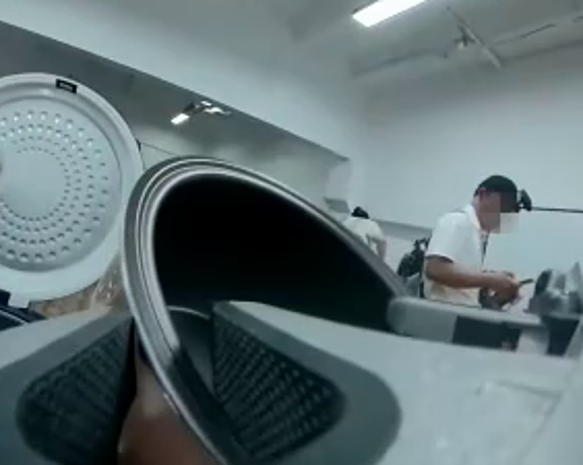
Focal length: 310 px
**How big is the depth gap between the spot at pixel [319, 137] and the spot at pixel [369, 280]? Measure in m. No need to be exact.**
3.4 m

**How big is the depth gap between the spot at pixel [178, 79] and the spot at pixel [298, 284]? Measure in m. No need to be exact.**
2.4 m

**How big is the depth gap between the spot at pixel [199, 145] and the spot at pixel [352, 207]? Measure in m. No need to be exact.**
1.8 m

